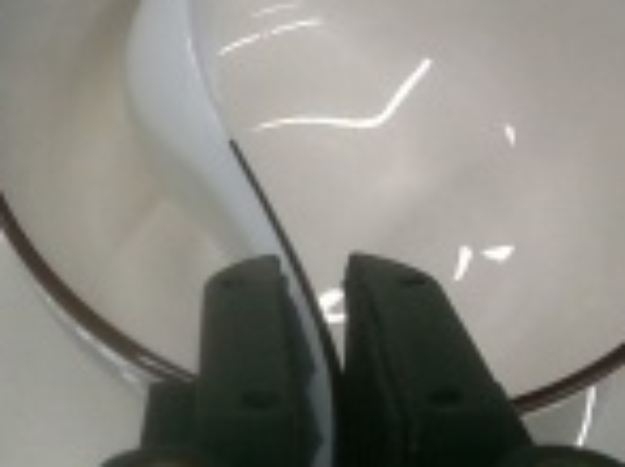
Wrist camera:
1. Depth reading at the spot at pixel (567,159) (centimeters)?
Somewhere near 18.1 centimeters.
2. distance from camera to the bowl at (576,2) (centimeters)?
17.1 centimeters from the camera.
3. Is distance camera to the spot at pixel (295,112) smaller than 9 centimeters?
Nope.
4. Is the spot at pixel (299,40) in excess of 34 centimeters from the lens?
Nope.
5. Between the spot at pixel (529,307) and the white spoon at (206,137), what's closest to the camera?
The white spoon at (206,137) sits closer.
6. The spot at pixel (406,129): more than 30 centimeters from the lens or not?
Nope.
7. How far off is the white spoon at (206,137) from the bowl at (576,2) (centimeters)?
Straight line: 7.1 centimeters.
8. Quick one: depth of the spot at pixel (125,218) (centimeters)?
Looks like 18.8 centimeters.
